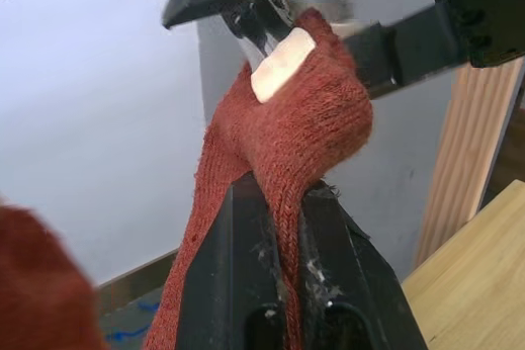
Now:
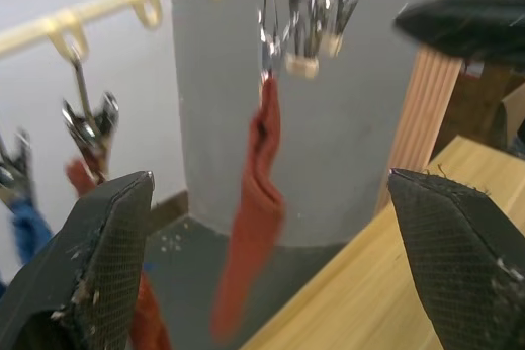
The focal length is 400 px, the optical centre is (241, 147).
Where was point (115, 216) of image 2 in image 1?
on the gripper
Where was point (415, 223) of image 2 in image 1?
on the gripper
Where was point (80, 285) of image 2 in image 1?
on the gripper
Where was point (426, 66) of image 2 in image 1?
[467, 92]
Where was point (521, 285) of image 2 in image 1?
on the gripper
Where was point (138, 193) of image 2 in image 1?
on the gripper
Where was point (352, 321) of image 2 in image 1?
out of view
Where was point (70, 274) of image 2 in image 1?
on the gripper
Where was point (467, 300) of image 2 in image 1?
on the gripper
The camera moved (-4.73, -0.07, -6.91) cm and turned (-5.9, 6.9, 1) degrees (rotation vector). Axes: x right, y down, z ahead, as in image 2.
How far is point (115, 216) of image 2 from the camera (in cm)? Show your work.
Same point in image 1: it moves with the camera, so can't triangulate
Depth ≈ 7.5 cm
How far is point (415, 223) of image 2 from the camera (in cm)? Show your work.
Same point in image 1: it moves with the camera, so can't triangulate
Depth ≈ 9.1 cm
